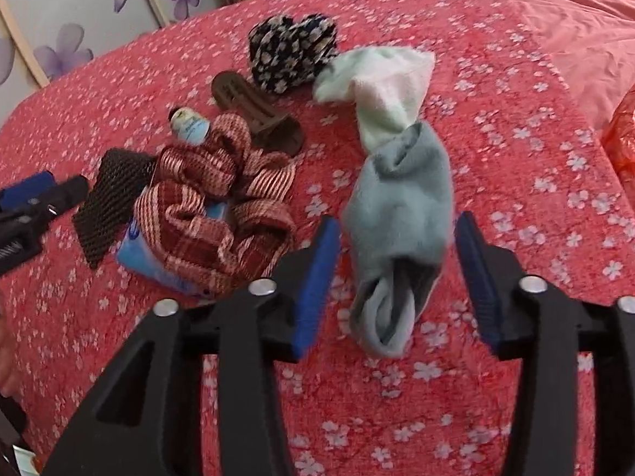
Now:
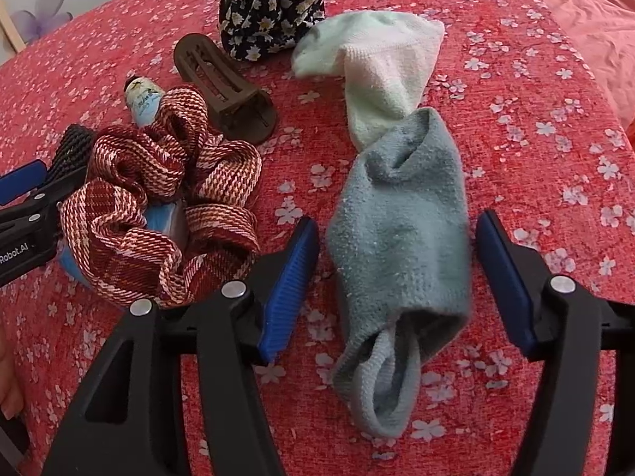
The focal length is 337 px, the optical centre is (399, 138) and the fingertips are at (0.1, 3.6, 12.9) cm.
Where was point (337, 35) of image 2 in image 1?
[349, 68]
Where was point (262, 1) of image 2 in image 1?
[286, 44]
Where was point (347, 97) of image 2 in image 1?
[358, 118]
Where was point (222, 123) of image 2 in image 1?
[260, 142]
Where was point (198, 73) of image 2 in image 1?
[234, 103]
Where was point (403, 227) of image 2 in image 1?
[400, 204]
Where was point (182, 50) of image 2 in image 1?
[218, 85]
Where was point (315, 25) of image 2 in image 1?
[330, 61]
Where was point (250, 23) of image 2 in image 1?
[278, 61]
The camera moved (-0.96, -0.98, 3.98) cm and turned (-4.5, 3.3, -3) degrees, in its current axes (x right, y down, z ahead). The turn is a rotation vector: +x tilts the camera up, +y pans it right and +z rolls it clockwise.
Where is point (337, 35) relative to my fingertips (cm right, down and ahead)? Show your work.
Same point in image 1: (349, 68)
Lens distortion: small
Corrected for the turn = (349, 68) rotated by (4.5, -3.3, 3) degrees = (332, 36)
Shift in x = 332 - 337 = -5 px, too small to triangulate
Depth ≈ 16.0 cm
Right of the camera ≈ -3.1 cm
Down from the camera ≈ -5.2 cm
Offset = (right, down, depth) - fingertips = (-3.1, -5.2, 16.0) - (0.1, 3.6, 12.9) = (-3.2, -8.8, 3.1) cm
Would closing now pinch that exact spot? no
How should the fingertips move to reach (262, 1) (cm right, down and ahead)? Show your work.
Same point in image 1: (286, 44)
Lens distortion: too large to triangulate
Depth ≈ 15.0 cm
Right of the camera ≈ -6.9 cm
Down from the camera ≈ -6.9 cm
Offset = (right, down, depth) - fingertips = (-6.9, -6.9, 15.0) - (0.1, 3.6, 12.9) = (-7.0, -10.5, 2.1) cm
Would closing now pinch that exact spot? no
